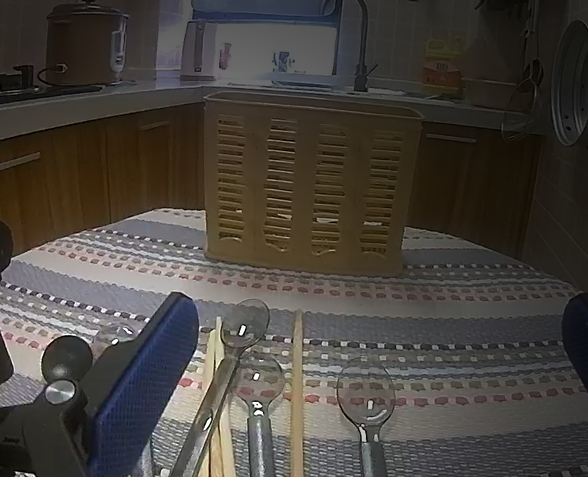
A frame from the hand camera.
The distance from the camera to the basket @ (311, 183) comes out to 364 millimetres.
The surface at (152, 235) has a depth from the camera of 438 millimetres.
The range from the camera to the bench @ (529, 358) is 278 millimetres.
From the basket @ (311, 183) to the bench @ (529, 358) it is 221 millimetres.
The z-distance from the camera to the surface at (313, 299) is 354 millimetres.
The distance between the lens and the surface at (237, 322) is 321 millimetres.
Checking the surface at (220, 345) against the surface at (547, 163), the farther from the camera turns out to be the surface at (547, 163).
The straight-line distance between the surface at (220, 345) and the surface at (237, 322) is 31 millimetres.
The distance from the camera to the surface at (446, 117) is 1126 millimetres.
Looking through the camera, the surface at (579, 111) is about 775 millimetres away.
